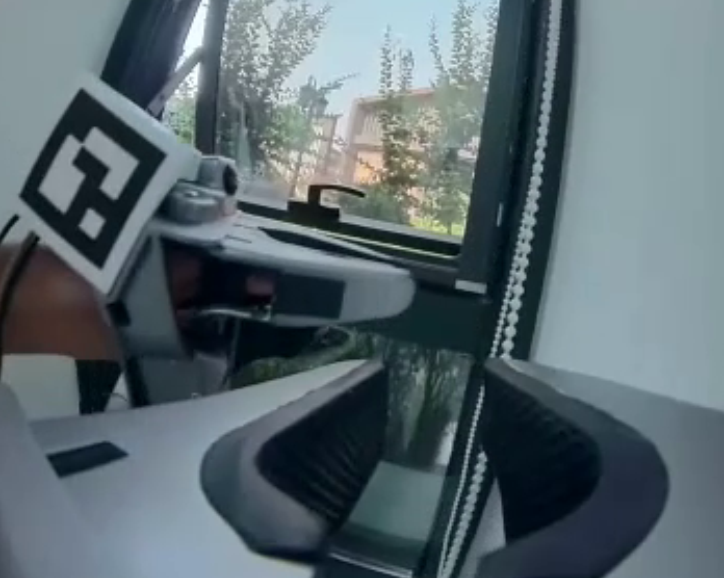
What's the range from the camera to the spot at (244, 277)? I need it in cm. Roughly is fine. The spot at (244, 277) sits about 14 cm away.
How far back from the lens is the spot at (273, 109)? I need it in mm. Depth: 598 mm.
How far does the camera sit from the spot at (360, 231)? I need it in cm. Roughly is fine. The camera is 62 cm from the spot at (360, 231).
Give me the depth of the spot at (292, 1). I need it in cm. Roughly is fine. Its depth is about 49 cm.
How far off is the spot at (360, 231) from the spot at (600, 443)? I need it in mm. They're about 585 mm apart.
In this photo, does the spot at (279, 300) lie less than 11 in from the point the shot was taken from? Yes
